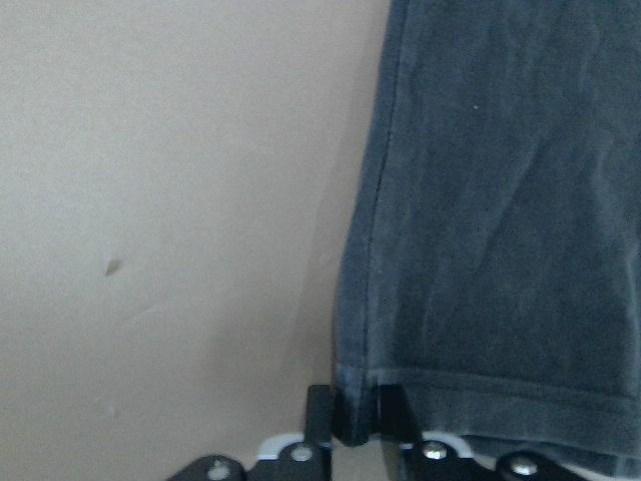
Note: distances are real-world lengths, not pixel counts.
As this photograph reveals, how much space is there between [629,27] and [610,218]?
82mm

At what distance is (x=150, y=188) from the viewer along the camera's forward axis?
0.134m

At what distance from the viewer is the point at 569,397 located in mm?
159

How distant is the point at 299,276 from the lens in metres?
0.143

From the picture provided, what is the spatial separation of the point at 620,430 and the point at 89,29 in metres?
0.212

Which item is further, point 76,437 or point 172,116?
point 172,116

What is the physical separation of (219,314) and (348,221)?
49 millimetres

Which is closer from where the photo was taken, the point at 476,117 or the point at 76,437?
the point at 76,437

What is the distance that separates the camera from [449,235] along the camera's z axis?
15.9 centimetres

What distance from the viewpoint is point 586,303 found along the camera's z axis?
0.165 m

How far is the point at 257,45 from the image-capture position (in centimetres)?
15.2

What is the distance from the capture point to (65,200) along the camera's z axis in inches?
5.01

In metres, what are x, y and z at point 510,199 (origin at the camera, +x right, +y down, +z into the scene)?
(0.067, -0.015, 0.165)

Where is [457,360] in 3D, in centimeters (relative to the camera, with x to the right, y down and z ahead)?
(4.5, 3.8, 15.3)

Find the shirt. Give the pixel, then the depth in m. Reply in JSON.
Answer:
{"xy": [500, 200], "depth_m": 0.164}

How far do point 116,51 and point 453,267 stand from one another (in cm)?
12.5

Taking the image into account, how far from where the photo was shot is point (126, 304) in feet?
0.416

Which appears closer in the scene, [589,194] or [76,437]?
[76,437]
